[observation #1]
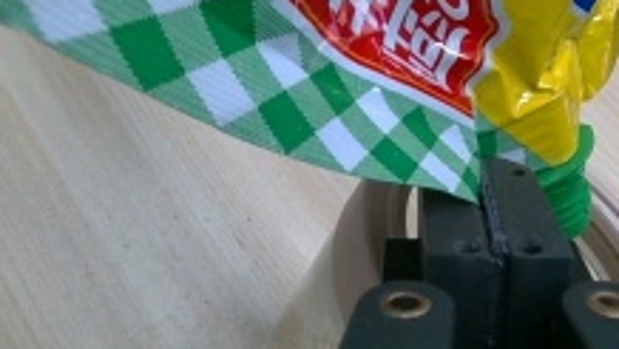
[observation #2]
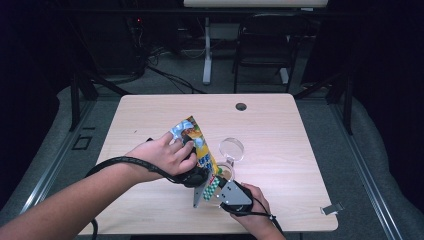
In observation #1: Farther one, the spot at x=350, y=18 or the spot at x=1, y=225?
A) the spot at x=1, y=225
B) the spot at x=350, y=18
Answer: A
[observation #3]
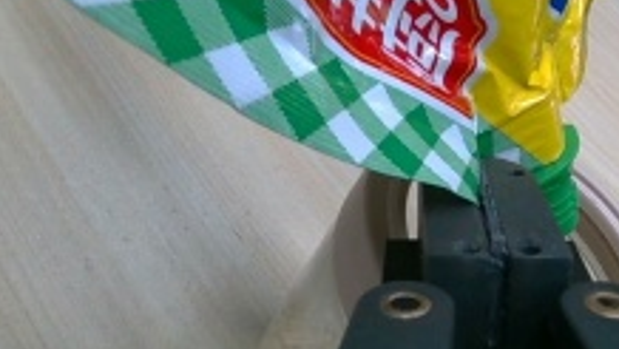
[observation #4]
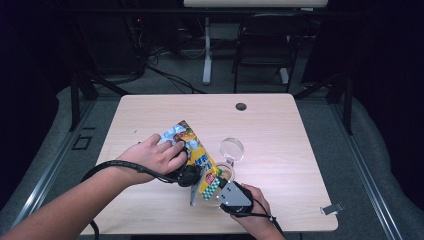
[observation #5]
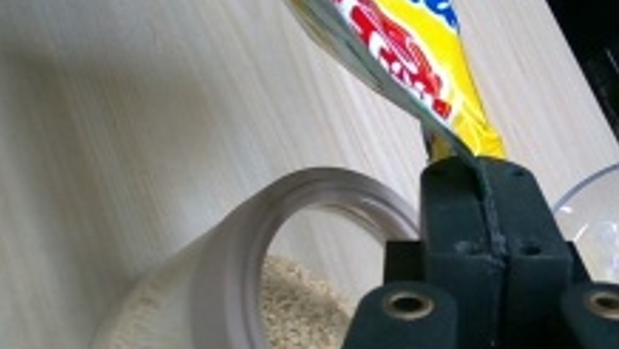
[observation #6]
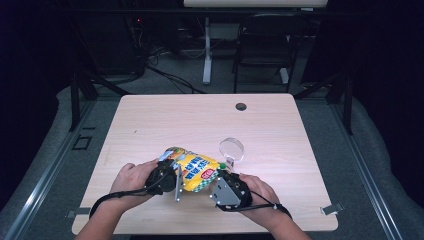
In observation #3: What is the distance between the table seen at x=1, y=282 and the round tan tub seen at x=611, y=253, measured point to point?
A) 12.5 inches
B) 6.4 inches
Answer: B
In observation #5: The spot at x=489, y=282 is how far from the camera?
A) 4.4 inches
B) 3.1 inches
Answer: B
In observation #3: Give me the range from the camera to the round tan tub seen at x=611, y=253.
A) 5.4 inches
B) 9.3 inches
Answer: A
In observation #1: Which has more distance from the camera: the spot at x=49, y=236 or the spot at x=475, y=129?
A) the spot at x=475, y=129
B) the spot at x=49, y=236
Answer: B
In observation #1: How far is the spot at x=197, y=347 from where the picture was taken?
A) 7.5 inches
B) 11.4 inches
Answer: A
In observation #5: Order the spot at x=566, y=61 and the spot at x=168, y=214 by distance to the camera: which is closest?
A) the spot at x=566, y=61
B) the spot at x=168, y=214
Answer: B
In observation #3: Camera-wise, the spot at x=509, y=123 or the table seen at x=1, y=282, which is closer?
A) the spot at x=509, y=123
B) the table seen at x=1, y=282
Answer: A
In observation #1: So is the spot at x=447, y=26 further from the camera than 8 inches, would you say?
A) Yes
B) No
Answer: B
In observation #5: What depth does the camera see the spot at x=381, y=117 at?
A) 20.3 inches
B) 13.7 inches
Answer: B
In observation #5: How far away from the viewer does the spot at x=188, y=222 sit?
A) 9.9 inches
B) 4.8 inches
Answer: A
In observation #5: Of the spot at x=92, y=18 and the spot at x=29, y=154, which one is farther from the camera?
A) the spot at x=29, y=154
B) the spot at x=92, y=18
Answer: B
